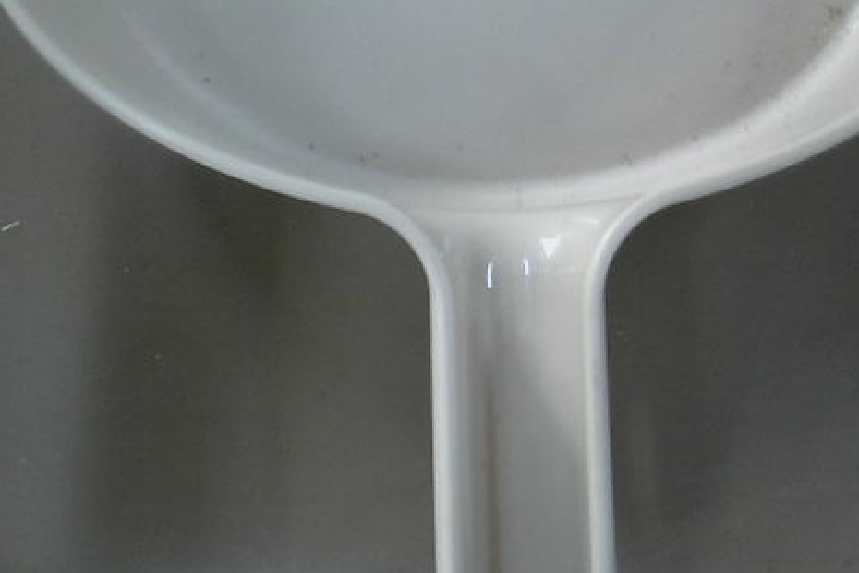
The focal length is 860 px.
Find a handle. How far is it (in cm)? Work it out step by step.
Pixel: (521, 438)
Opposite edges: (437, 525), (613, 523)
Size in the image = sqrt((613 - 437)^2 + (525 - 523)^2) = 176 px
Physical size: about 3.2 cm
Depth = focal length * physical size / size in the image = 860 * 3.2 / 176 = 15.6 cm
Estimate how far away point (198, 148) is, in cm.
18.4
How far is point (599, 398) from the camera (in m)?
0.16
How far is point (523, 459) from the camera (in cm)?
16.0
